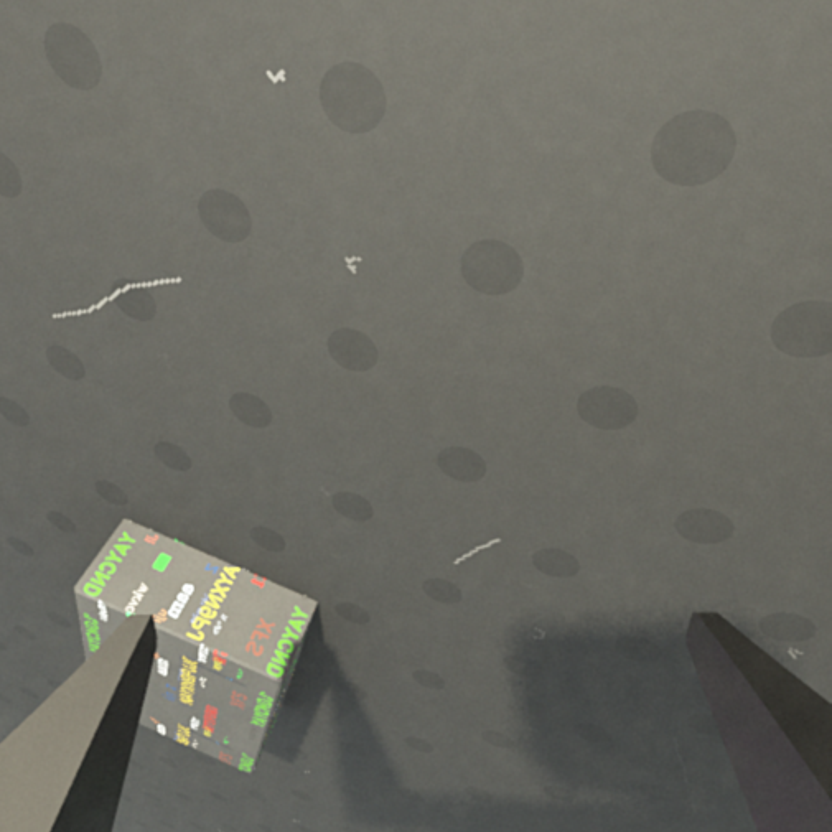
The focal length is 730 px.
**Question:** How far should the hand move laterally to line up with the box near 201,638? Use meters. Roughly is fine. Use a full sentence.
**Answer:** The left/right gap between the gripper fingers and the box near 201,638 measures 0.06 meters left.

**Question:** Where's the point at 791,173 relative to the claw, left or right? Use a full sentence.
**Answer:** To grasp the point at 791,173, the jaws have to slide right.

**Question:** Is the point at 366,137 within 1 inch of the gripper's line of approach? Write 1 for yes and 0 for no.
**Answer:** 0

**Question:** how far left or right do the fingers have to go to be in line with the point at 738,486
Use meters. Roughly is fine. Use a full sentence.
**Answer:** To line the gripper up with the point at 738,486, it needs to move 0.07 meters right.

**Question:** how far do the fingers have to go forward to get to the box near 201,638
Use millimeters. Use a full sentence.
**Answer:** The axial distance from the jaws to the box near 201,638 is 63 millimeters.

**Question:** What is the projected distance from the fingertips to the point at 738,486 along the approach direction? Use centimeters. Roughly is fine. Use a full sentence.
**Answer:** Measured along the approach axis, the fingertips are short of the point at 738,486 by 3 centimeters.

